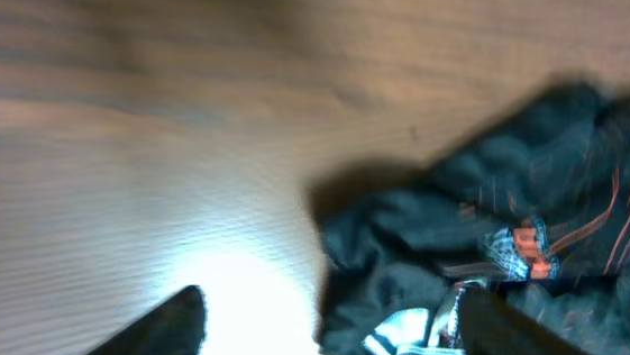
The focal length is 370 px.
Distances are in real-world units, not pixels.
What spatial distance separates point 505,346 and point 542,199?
227 millimetres

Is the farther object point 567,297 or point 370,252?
point 567,297

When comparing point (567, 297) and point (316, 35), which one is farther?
point (567, 297)

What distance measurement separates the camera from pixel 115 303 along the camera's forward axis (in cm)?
17.4

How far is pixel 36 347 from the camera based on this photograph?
0.545ft

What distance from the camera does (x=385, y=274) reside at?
20.6 centimetres

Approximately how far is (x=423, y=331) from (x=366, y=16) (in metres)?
0.186

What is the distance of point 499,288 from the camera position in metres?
0.244

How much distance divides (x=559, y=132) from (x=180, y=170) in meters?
0.250

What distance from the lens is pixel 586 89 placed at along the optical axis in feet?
0.843

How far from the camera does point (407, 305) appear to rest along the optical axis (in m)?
0.214

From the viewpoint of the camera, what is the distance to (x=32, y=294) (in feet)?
0.532

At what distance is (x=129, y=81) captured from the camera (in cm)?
16.0

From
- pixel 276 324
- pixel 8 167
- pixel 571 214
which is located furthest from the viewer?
pixel 571 214

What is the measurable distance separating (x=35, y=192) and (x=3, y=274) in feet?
0.121

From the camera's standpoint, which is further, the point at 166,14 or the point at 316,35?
the point at 316,35

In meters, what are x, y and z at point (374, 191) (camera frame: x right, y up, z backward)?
(0.035, -0.008, -0.210)

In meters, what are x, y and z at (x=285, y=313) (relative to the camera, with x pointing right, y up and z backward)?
(-0.016, -0.076, -0.205)

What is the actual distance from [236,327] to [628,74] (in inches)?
13.24

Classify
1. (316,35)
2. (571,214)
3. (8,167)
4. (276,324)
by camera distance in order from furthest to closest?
(571,214), (276,324), (316,35), (8,167)

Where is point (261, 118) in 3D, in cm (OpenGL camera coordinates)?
(-2.6, 2.9, -18.1)

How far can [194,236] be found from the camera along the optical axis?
0.181 m

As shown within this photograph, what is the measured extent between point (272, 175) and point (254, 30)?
7.1 centimetres
